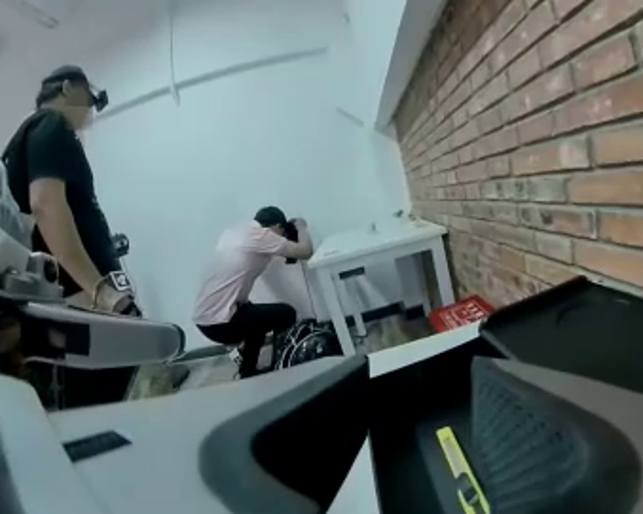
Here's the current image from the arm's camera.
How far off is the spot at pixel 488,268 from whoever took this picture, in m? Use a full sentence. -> The spot at pixel 488,268 appears at a camera distance of 0.77 m.
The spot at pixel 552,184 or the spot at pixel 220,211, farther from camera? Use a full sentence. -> Between the spot at pixel 220,211 and the spot at pixel 552,184, the one that lies farther from the camera is the spot at pixel 220,211.
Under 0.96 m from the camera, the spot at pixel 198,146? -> No
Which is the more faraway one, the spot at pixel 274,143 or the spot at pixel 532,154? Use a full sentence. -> For the spot at pixel 274,143 versus the spot at pixel 532,154, the deeper object is the spot at pixel 274,143.
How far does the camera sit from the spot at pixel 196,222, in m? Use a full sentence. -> The estimated depth of the spot at pixel 196,222 from the camera is 2.27 m.
